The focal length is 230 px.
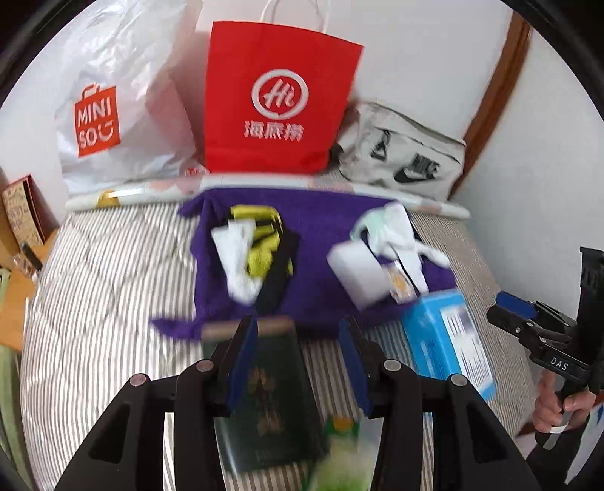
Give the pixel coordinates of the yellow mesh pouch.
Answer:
[260,241]

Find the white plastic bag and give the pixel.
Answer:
(113,113)

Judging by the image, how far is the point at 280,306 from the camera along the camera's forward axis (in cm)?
23.5

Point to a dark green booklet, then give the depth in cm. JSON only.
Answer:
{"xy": [268, 400], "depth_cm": 14.4}

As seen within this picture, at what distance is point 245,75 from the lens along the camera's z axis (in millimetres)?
246

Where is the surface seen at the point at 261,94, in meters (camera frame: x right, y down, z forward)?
(-0.054, -0.250, 0.278)

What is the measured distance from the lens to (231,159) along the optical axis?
1.184 ft

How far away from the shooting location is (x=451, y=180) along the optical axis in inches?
17.37

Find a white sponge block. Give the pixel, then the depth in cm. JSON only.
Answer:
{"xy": [358, 272], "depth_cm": 27.0}

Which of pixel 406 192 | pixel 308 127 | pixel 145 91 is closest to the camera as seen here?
pixel 145 91

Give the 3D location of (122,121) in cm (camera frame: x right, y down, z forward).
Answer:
(-22.8, -18.3, 19.1)

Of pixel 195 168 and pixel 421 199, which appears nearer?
pixel 195 168

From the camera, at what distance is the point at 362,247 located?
295 millimetres

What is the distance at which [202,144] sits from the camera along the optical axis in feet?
1.141

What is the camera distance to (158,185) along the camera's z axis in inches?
11.24

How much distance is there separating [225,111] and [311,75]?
0.141 meters

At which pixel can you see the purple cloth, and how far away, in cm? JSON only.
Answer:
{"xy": [321, 223], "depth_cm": 35.1}

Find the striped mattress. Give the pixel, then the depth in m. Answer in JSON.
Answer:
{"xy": [113, 283], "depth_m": 0.222}

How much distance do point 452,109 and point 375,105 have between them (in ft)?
1.103

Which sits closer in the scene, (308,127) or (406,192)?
(308,127)

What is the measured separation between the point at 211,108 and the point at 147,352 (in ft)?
1.113

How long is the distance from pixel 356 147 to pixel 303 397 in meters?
0.419

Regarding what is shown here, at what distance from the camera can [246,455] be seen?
4.52 inches
